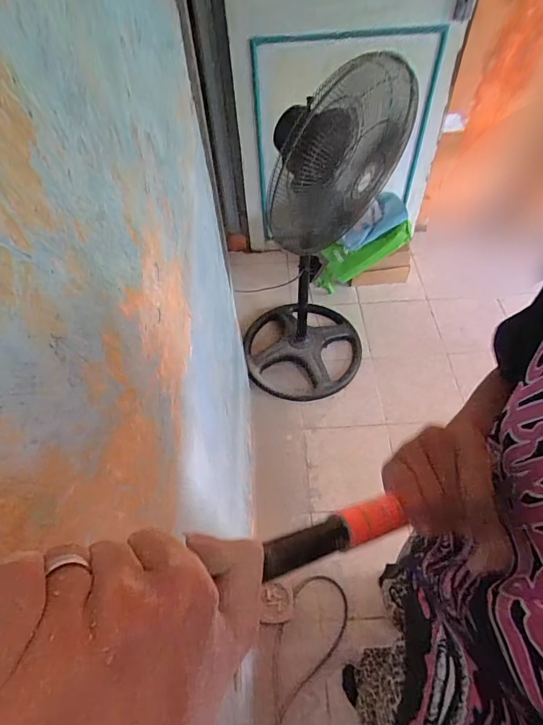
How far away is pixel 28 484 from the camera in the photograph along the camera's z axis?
212 mm

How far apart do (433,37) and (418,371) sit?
113.8 centimetres

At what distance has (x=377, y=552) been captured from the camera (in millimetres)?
1330

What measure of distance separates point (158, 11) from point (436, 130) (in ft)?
4.588

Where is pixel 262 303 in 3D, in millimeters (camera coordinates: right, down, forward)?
(-39, -258, 1874)

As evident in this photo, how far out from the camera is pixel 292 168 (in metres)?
0.973

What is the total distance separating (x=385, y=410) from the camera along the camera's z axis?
5.261ft

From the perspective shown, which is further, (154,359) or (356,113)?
(356,113)

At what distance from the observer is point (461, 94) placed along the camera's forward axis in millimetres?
1606

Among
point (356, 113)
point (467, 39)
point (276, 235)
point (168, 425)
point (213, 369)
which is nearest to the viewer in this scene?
point (168, 425)

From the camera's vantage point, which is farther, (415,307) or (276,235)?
(415,307)

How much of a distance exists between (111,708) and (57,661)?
24 millimetres

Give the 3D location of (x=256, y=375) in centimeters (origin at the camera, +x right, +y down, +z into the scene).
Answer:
(-6.0, 4.9, 168.4)

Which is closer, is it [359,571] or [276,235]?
[276,235]

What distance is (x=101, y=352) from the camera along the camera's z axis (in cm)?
30.7

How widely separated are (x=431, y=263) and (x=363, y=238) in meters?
0.483

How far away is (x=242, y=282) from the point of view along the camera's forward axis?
5.382 feet

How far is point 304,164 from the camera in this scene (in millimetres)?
989

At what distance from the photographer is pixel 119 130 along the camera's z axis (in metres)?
0.368

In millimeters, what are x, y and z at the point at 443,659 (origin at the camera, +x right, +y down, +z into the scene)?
(158, 273, 398)

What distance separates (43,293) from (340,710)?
132.5cm

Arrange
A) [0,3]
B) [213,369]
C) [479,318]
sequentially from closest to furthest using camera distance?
[0,3] → [213,369] → [479,318]

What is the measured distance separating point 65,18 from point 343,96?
74.5 centimetres
